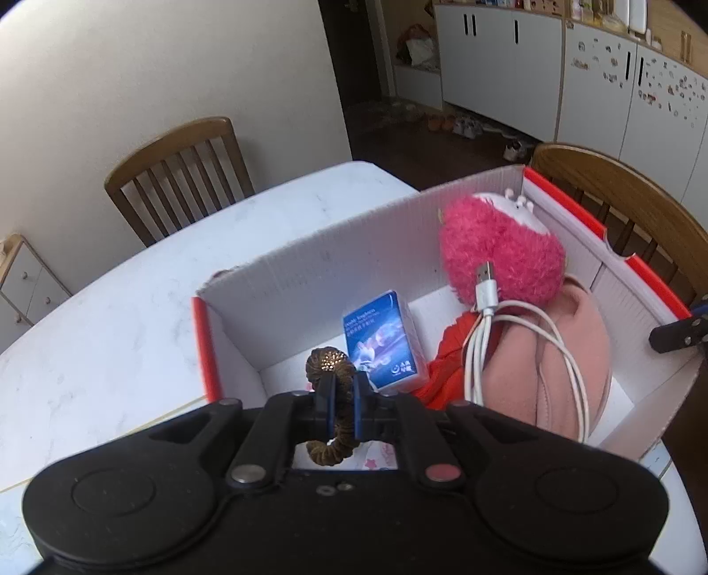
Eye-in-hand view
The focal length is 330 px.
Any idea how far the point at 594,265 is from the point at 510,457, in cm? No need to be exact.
About 21 cm
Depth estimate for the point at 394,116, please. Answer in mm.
About 2338 mm
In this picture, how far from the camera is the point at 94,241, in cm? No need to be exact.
About 91 cm
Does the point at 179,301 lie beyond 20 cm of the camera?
Yes
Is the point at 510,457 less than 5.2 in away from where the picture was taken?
Yes
